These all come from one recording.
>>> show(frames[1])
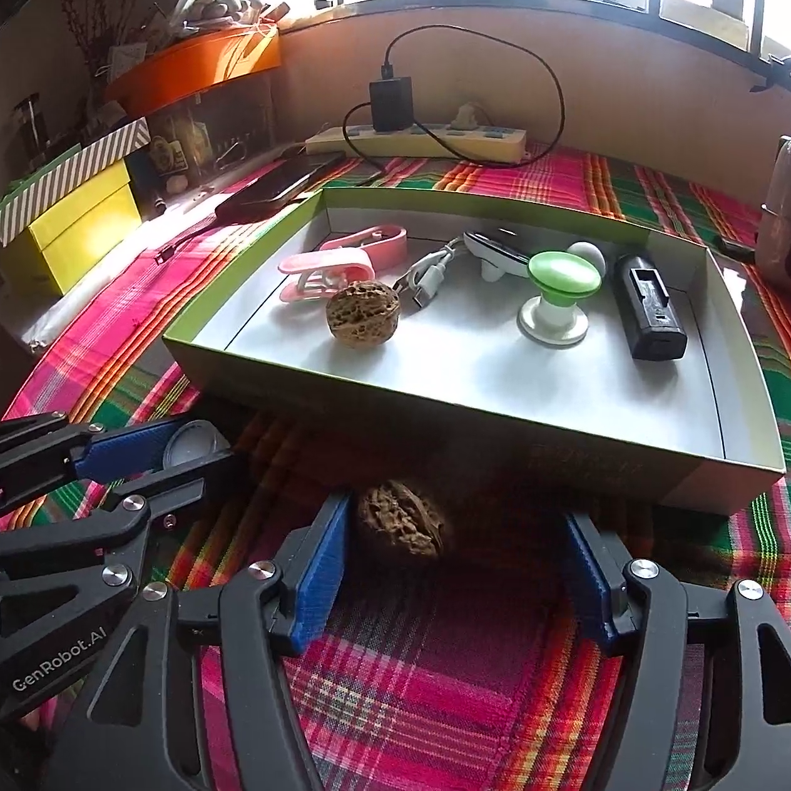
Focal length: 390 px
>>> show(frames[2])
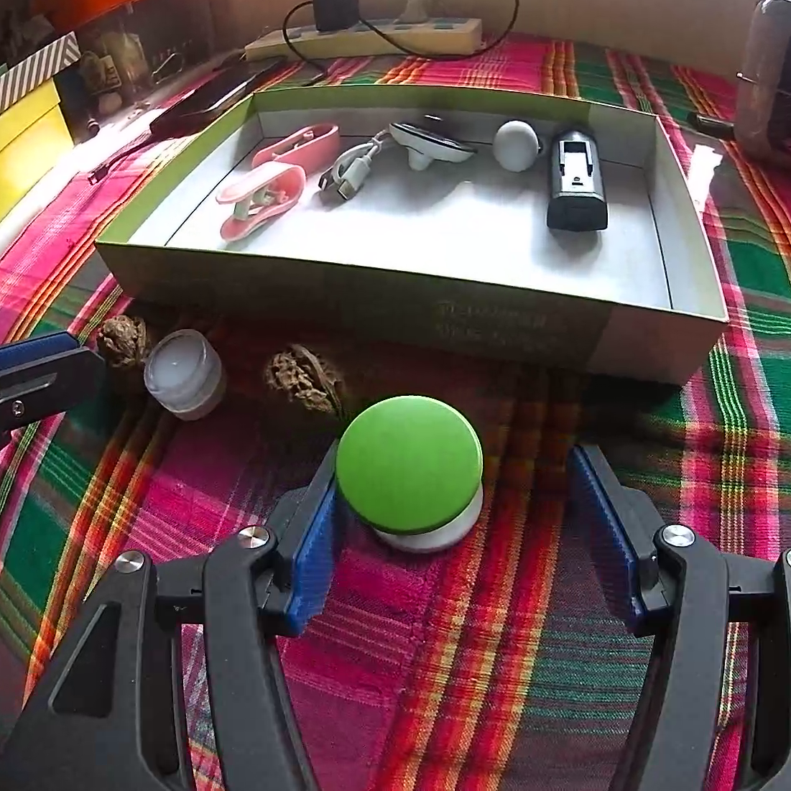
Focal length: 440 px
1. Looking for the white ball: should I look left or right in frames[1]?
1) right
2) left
1) right
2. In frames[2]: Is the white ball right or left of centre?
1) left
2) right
2) right
